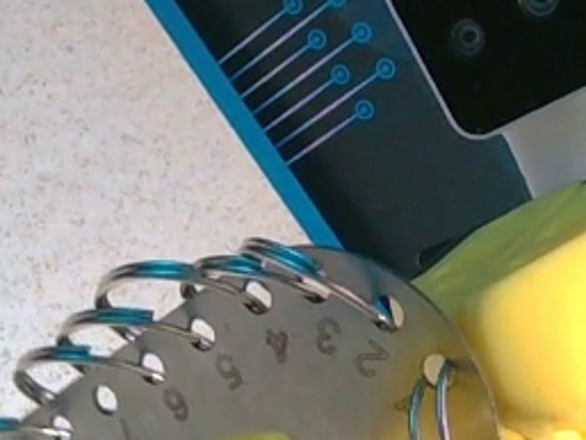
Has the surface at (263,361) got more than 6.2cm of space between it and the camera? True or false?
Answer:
True
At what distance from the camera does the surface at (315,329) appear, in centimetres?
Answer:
About 10.2cm
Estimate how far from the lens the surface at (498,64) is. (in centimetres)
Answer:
About 17.8cm
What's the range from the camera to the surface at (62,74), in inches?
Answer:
About 26.5in
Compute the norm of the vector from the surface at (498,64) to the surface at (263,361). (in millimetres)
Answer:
About 99mm
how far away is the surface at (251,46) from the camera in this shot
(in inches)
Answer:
About 31.8in
